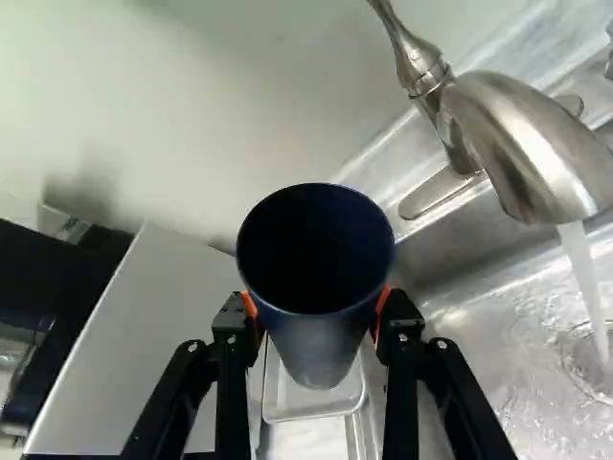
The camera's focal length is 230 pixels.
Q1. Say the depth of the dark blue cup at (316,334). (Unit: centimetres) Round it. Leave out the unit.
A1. 10

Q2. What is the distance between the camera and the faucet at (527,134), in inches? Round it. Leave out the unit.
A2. 5

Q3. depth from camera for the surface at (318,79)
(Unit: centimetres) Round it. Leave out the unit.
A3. 34

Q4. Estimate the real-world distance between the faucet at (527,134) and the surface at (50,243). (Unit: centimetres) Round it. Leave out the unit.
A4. 57

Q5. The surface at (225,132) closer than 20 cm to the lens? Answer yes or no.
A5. No

